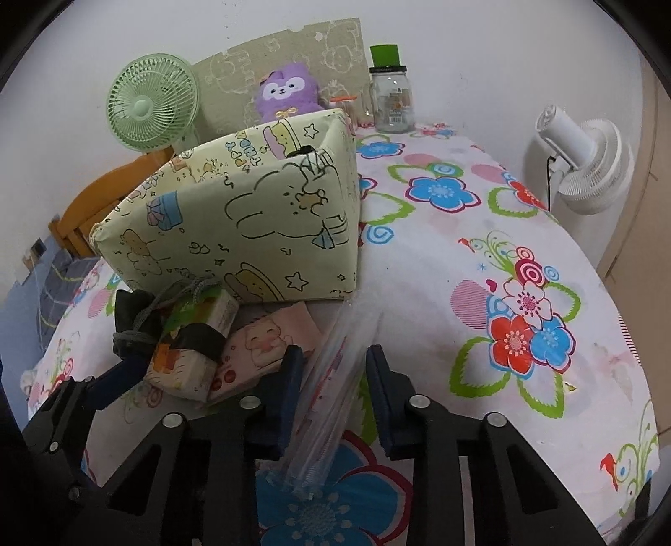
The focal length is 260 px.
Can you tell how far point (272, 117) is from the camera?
427 millimeters
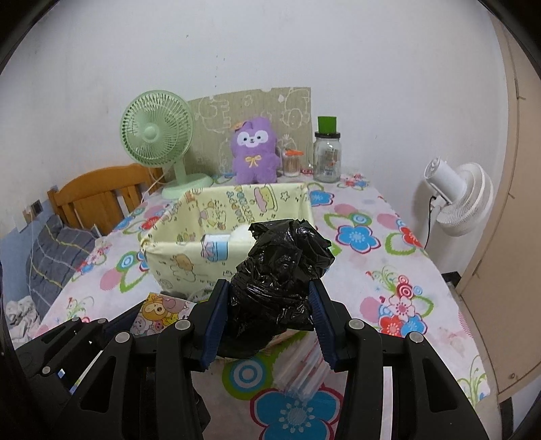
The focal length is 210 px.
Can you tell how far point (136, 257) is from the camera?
350 millimeters
